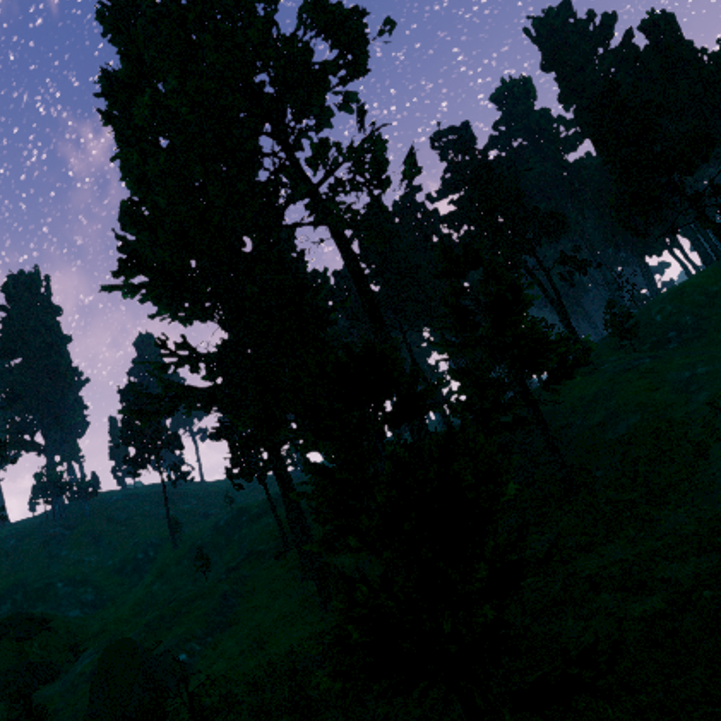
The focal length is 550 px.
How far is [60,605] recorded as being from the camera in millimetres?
63168

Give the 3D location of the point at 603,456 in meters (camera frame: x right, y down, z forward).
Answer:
(14.28, 5.79, 34.81)

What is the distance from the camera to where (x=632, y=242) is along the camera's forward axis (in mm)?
82586

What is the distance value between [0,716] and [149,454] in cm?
3548

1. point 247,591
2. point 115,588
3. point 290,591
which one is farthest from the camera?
point 115,588

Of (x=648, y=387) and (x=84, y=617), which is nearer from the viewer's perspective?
(x=648, y=387)

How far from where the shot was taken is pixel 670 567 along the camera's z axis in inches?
781

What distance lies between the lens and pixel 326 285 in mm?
53973

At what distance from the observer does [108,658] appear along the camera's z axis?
1396 inches

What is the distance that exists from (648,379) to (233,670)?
34.8 meters

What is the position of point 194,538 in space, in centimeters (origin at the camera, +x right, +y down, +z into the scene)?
(-2329, 2475, 7298)

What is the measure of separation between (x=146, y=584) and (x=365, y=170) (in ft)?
183

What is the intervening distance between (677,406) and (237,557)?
47.5m

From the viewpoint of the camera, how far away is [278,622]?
38.5 metres

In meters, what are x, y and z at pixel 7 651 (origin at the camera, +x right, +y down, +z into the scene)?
(-36.18, 29.82, 50.89)

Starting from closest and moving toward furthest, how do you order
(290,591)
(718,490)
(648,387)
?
1. (718,490)
2. (648,387)
3. (290,591)

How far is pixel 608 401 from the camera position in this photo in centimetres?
4184

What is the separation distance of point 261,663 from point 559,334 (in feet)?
89.9

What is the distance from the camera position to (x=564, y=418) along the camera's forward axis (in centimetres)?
4394

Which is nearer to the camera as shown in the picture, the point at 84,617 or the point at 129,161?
the point at 129,161

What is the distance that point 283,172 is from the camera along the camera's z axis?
52.7 meters

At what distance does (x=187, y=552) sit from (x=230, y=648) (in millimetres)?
34616

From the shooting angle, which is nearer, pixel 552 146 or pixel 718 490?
pixel 718 490
